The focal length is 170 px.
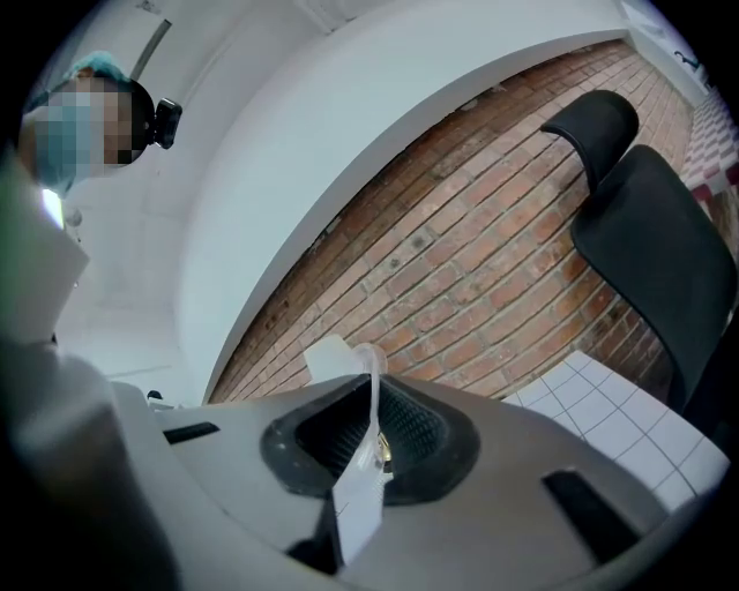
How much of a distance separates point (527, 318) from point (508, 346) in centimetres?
8.2

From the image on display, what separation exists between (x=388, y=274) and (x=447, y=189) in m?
0.284

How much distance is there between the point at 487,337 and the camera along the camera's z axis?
37.6cm

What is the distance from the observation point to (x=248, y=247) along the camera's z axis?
55.2 centimetres

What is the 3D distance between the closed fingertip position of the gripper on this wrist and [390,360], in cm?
41.1

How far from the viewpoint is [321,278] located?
0.593 meters

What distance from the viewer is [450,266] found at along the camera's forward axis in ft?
1.360

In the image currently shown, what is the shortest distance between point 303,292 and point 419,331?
44.4 cm

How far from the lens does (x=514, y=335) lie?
13.70 inches

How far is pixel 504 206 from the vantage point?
35.1cm

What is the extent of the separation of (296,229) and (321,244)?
13.7 centimetres

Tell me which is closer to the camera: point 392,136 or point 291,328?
point 392,136

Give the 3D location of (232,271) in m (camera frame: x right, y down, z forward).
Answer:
(-0.593, -0.083, 0.614)

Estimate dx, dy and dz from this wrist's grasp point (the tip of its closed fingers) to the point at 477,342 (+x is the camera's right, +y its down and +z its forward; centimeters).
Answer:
(26.2, 7.3, 28.0)

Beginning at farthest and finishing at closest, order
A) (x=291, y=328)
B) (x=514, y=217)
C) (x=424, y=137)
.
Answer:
(x=291, y=328), (x=424, y=137), (x=514, y=217)

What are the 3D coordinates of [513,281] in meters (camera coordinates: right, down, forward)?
(0.329, -0.025, 0.350)

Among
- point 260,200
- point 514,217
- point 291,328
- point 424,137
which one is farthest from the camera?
point 291,328

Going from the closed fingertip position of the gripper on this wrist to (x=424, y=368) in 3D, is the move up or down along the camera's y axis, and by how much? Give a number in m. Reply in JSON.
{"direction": "down", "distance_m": 0.158}

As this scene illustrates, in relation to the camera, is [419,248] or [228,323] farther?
[228,323]

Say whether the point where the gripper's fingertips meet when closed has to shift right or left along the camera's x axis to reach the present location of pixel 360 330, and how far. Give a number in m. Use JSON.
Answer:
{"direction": "left", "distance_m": 0.034}

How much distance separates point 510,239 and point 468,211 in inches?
4.98

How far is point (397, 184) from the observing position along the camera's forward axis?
0.468m

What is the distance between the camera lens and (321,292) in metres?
0.594

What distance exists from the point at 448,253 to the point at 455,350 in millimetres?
248

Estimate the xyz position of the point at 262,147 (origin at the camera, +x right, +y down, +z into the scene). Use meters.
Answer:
(-0.470, -0.610, 0.536)

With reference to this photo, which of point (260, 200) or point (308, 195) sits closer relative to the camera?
point (308, 195)

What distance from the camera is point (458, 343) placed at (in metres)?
0.406
